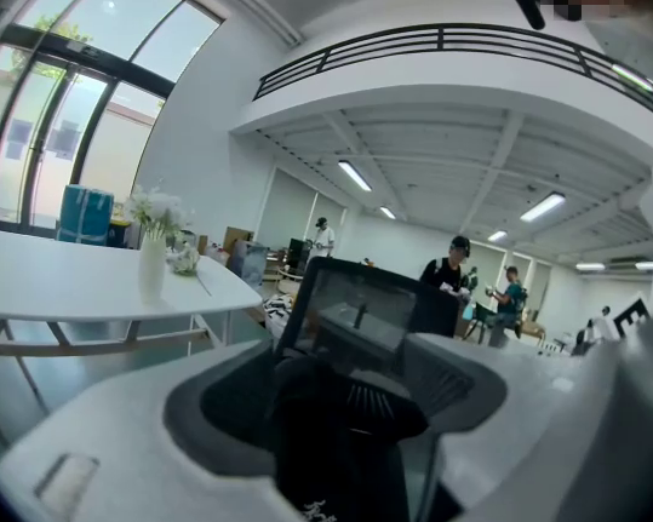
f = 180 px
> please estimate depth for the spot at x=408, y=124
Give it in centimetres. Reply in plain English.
Around 177 cm.
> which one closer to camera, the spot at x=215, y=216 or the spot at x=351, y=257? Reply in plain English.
Should be the spot at x=215, y=216.
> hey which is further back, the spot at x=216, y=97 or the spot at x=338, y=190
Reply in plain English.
The spot at x=338, y=190 lies farther out.
